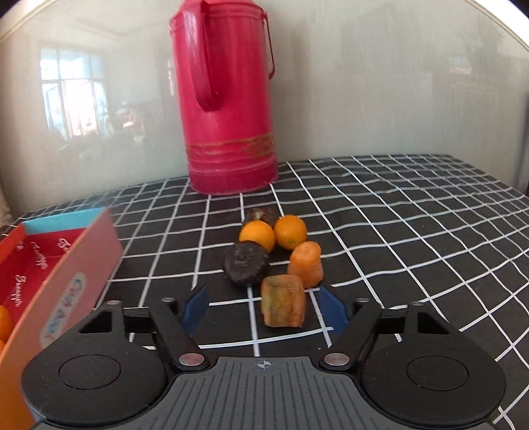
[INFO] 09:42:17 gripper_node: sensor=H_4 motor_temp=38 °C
Question: Would the dark round fruit at <245, 262> make it through a 7 centimeters-wide passage?
Answer: yes

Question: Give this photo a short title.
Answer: Small fruits on a checked tablecloth

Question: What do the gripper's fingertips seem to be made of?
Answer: They seem to be made of black rubber or plastic.

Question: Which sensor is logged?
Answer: H_4

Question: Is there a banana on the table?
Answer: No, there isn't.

